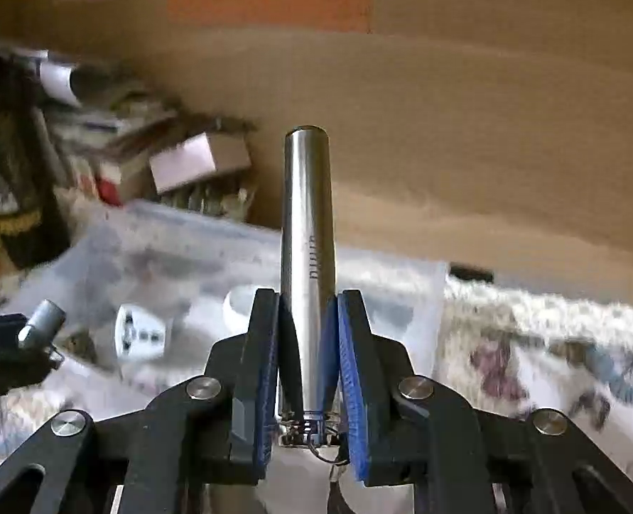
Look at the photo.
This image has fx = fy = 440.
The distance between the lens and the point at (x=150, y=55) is 40.7 cm.
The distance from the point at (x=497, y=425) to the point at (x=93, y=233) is 42.1 cm.
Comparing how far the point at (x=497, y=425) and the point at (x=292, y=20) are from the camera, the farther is the point at (x=292, y=20).
